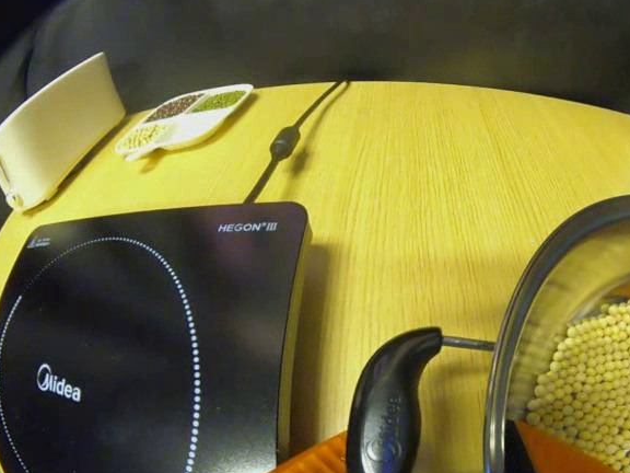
Question: Give me the depth of point column 363, row 247.
Options: 21.0 cm | 44.2 cm
Answer: 21.0 cm

Question: Is the separation between the induction cooktop at column 149, row 353 and the camera under 7 cm?
Options: Yes | No
Answer: No

Question: Give an estimate of the distance between point column 302, row 49 and the induction cooktop at column 149, row 353.
Options: 38.6 cm | 71.7 cm | 133.3 cm
Answer: 38.6 cm

Question: Need the closer of point column 391, row 241 and point column 302, row 49 to the camera.
Options: point column 302, row 49 | point column 391, row 241
Answer: point column 391, row 241

Question: Ranking point column 311, row 94 and point column 233, row 402 by distance from the camera, which comes out farther?
Options: point column 311, row 94 | point column 233, row 402
Answer: point column 311, row 94

Question: Point column 198, row 331 — depth?
Options: 14.2 cm | 6.8 cm
Answer: 14.2 cm

Question: How far from the camera would you say point column 537, row 230 is?
Options: 19.8 cm | 12.0 cm | 32.6 cm
Answer: 19.8 cm

